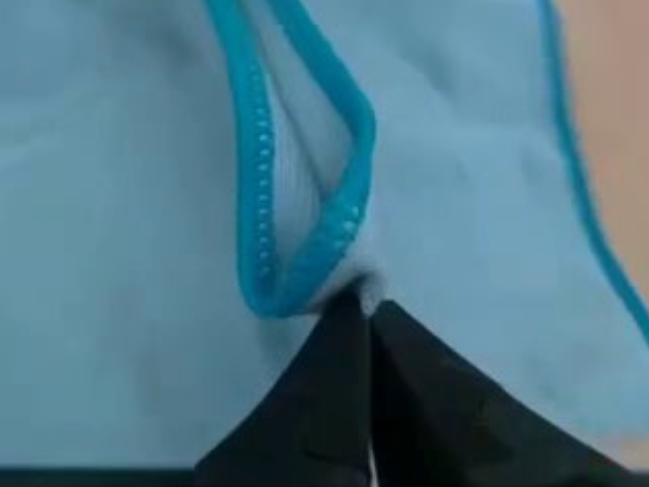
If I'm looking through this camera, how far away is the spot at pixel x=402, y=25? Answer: I'd say 25.0 centimetres.
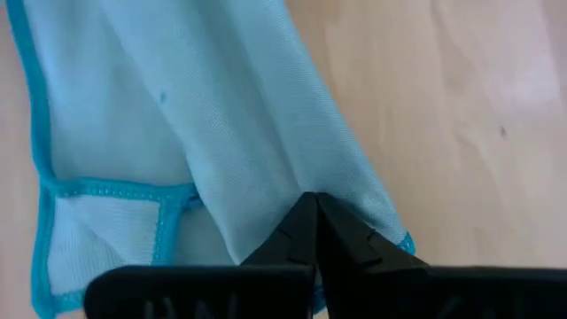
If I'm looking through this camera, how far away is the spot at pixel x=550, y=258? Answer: I'd say 9.8 centimetres.
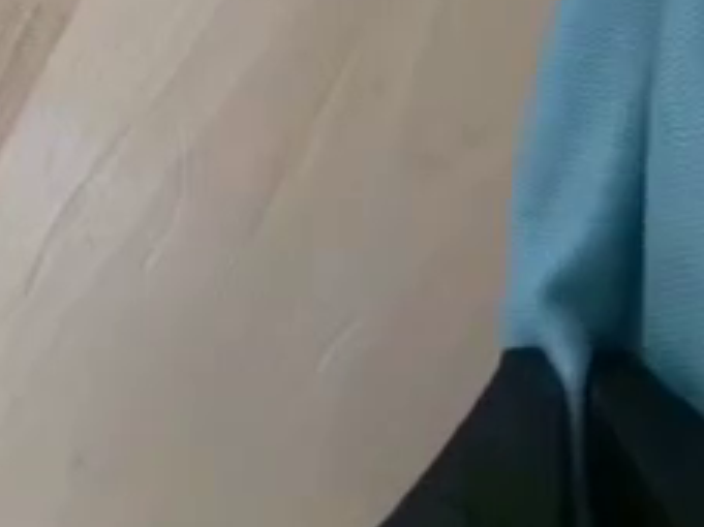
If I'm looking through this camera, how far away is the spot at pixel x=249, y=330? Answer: I'd say 13.2 centimetres.
